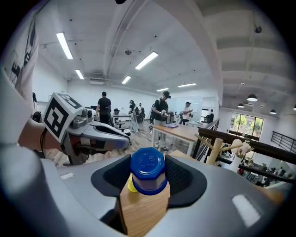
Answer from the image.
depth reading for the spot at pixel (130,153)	1.75 meters
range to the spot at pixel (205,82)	3.55 meters
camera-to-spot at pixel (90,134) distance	0.11 meters
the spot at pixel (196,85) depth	4.12 meters
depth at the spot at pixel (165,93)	1.86 meters
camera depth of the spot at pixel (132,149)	1.95 meters
